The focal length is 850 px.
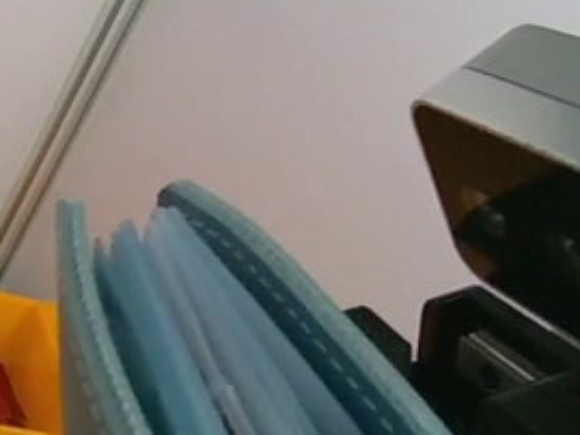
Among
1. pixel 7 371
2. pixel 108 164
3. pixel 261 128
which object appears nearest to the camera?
pixel 7 371

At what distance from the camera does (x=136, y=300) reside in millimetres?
91

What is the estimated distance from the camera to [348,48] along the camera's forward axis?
0.826 meters

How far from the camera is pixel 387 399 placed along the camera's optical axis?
0.271 feet

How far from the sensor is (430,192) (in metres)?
0.804

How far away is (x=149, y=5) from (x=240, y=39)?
11.3 centimetres

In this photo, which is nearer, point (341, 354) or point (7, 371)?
point (341, 354)

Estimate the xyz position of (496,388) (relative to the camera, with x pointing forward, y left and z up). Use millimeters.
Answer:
(185, -44, -37)

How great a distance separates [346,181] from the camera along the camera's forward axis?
0.832 meters

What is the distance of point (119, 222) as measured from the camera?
3.021 ft

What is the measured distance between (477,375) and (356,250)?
0.641m

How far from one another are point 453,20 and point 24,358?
504 mm

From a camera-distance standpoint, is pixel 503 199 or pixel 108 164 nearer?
pixel 503 199

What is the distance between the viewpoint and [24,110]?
2.881 ft

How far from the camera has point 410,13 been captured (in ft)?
2.636

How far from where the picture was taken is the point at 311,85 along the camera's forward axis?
0.840m

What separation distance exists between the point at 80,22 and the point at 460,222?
0.793 meters

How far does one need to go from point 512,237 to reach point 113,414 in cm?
8.2

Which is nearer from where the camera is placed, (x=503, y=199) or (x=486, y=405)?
(x=503, y=199)

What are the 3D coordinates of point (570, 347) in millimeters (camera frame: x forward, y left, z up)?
(177, -56, -26)

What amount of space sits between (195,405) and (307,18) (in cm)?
78.7

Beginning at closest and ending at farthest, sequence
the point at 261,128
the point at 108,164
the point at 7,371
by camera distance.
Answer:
1. the point at 7,371
2. the point at 261,128
3. the point at 108,164

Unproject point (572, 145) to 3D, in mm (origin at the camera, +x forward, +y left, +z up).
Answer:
(120, -38, 10)
